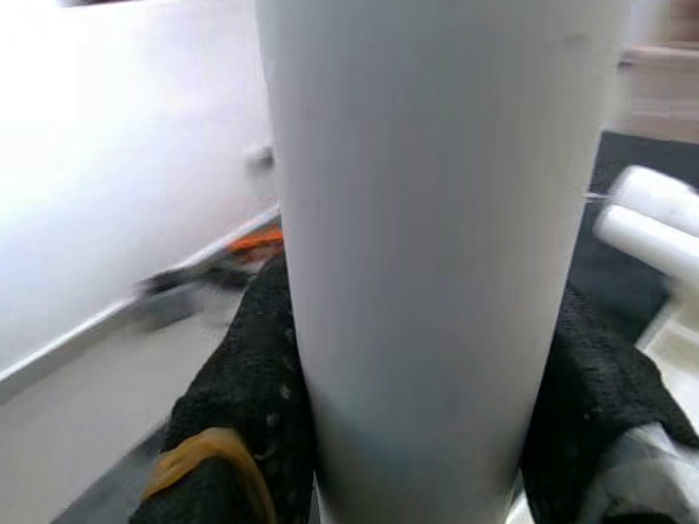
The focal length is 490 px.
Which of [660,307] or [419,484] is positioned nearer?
[419,484]

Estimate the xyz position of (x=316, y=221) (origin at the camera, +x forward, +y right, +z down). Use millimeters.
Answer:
(53, -4, -4)

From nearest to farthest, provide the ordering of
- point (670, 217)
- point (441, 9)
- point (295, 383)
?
point (441, 9) → point (295, 383) → point (670, 217)

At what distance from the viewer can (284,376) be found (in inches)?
2.43

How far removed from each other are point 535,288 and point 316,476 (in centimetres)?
4.2

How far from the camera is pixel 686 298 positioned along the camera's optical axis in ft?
1.093

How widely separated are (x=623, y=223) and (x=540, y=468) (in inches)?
12.73

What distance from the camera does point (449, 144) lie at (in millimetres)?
49

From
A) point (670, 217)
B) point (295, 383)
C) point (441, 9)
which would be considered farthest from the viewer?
point (670, 217)

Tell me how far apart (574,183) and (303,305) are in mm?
33

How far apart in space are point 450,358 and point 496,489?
1.05 inches

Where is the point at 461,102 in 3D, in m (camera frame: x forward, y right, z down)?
(0.047, 0.011, -0.015)

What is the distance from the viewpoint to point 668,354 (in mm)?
294

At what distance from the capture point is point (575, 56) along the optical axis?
47 mm

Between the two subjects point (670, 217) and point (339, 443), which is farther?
point (670, 217)

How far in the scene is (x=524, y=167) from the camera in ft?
0.166

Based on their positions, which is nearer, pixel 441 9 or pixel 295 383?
pixel 441 9

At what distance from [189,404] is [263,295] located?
0.019 meters

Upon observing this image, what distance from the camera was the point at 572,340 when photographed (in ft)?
0.209

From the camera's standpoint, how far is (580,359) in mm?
61

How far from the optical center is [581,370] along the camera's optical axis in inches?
2.38

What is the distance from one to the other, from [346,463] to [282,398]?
0.013 metres

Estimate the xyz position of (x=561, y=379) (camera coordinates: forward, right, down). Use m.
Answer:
(0.062, 0.027, 0.015)
